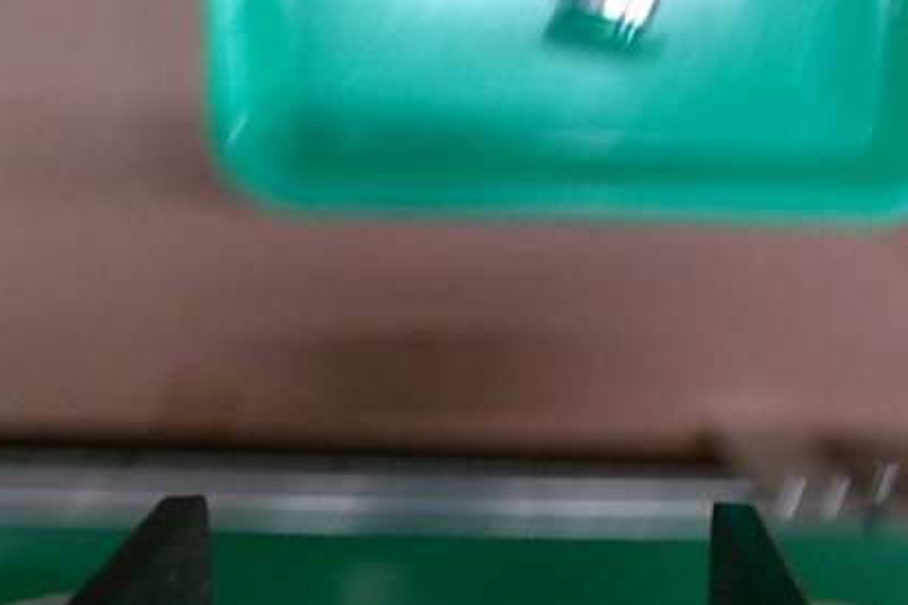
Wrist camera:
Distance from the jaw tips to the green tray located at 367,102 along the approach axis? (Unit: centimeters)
roughly 14.3 centimeters
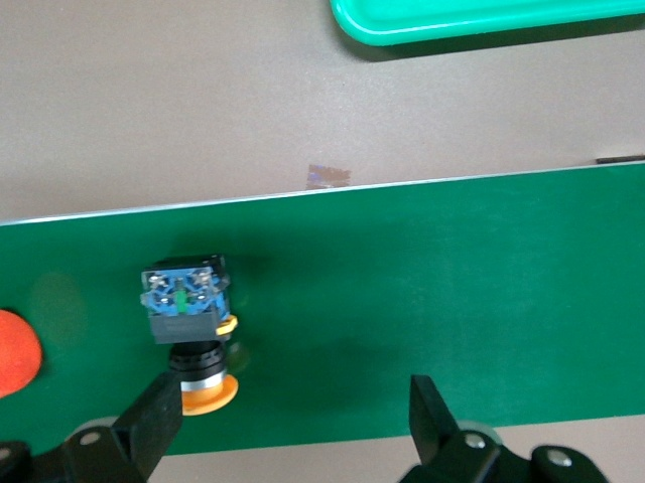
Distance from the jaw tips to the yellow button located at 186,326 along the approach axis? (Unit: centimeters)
roughly 3.0 centimeters
